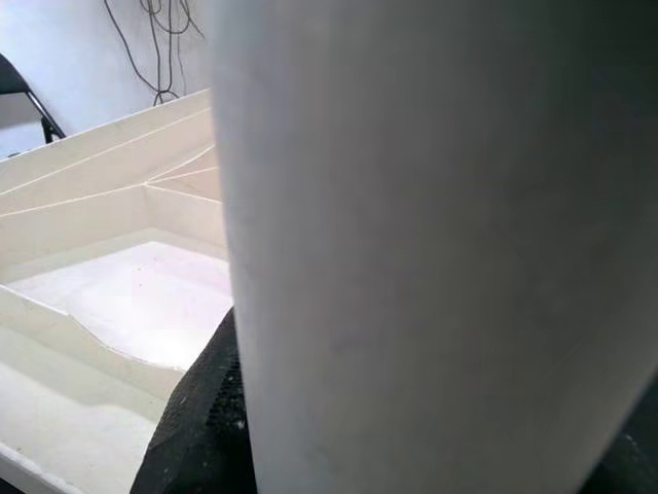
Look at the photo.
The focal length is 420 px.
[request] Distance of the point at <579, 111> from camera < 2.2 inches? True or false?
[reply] true
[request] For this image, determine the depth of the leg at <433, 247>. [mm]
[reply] It's roughly 46 millimeters from the lens.
